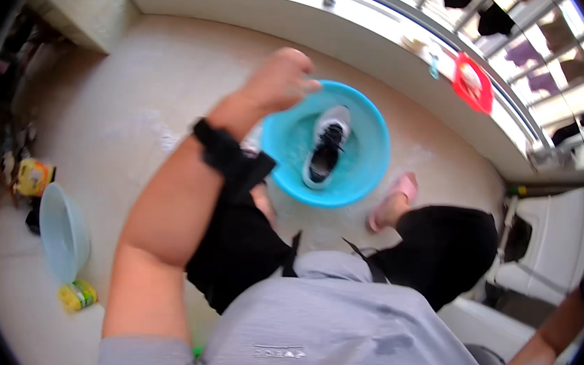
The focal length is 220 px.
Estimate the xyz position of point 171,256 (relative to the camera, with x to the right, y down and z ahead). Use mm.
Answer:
(-129, 79, 197)

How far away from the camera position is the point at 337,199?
613 millimetres

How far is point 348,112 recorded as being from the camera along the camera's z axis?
0.645 metres

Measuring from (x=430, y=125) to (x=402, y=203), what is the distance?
1.420 ft

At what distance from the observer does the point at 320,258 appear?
0.351 m

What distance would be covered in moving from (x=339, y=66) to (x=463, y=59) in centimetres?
49.9

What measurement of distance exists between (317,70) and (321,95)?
9.93 inches

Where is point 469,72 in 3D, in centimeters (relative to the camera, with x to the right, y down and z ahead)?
(59.6, -36.9, 47.1)

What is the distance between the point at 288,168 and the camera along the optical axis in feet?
2.179

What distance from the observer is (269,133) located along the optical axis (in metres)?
0.608

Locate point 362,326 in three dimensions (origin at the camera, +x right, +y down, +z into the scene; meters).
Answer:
(0.070, 0.145, 0.174)

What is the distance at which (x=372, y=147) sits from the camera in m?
0.644

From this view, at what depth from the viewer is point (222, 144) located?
0.645 ft

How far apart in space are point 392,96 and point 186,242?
868 mm

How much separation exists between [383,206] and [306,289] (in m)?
0.524

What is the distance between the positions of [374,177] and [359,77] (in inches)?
17.60

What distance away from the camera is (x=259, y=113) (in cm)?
21.7

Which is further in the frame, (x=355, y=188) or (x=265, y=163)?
(x=355, y=188)

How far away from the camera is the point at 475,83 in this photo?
1.568 ft
